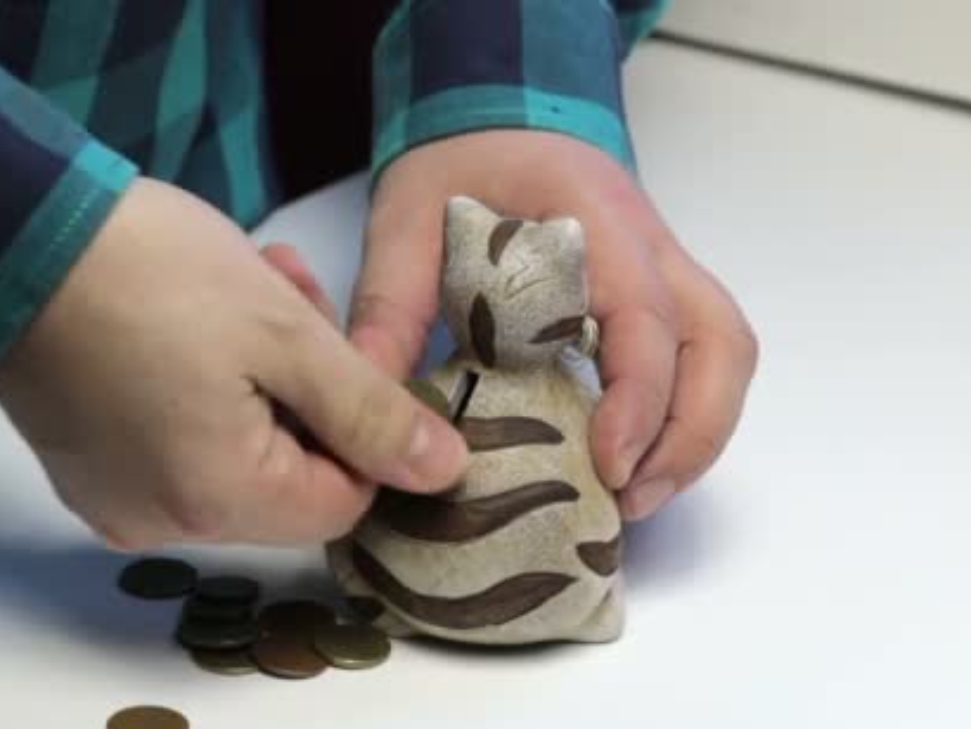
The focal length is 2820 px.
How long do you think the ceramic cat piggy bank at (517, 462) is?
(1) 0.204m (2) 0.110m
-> (2)
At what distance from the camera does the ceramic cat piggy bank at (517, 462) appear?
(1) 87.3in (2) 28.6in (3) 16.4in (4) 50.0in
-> (2)
